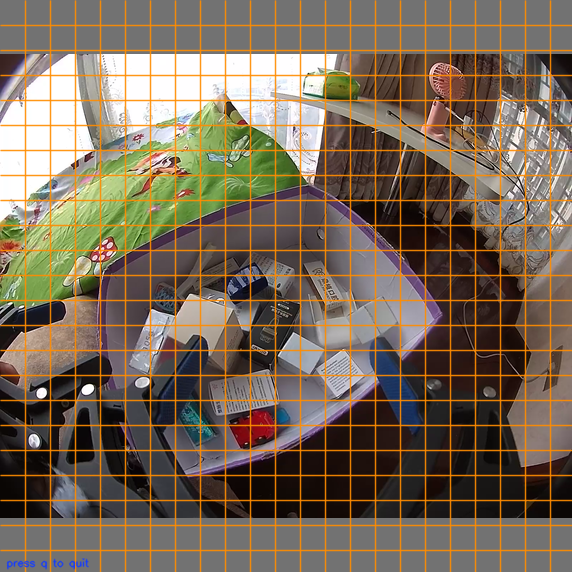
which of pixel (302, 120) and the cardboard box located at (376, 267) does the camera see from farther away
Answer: pixel (302, 120)
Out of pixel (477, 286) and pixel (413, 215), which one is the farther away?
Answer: pixel (413, 215)
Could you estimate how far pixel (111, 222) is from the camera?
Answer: ~0.258 metres
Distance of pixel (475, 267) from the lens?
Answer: ~1.186 metres
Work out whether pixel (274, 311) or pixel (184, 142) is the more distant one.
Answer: pixel (184, 142)
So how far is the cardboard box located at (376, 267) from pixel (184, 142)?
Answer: ~0.547 metres
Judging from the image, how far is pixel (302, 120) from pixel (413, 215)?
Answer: ~1.104 metres
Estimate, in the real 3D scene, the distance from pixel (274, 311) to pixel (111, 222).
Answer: ~0.296 metres
